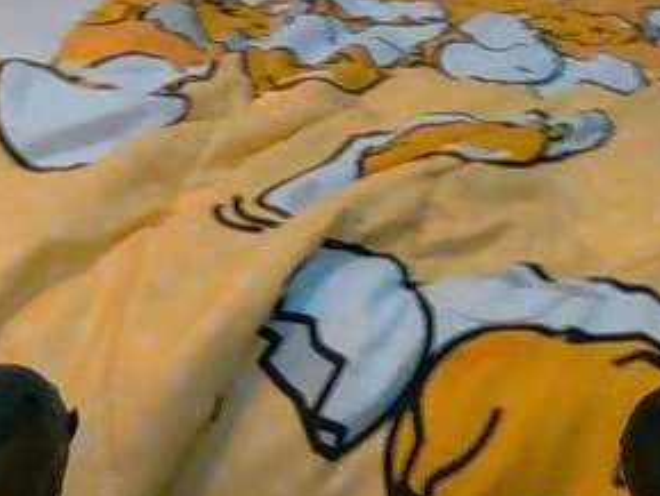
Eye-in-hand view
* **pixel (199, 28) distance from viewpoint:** 33.7 inches
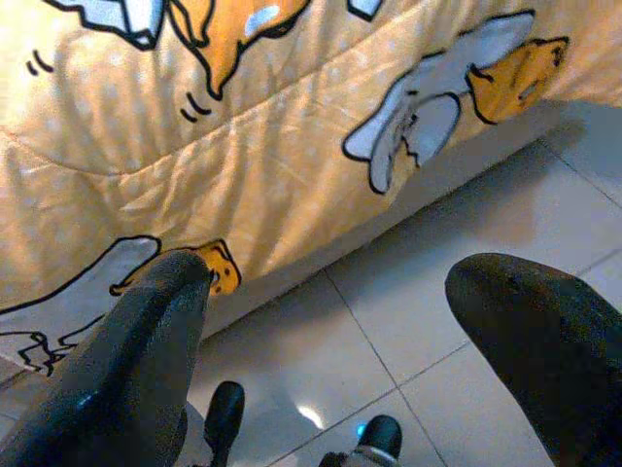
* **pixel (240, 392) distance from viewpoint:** 27.6 inches
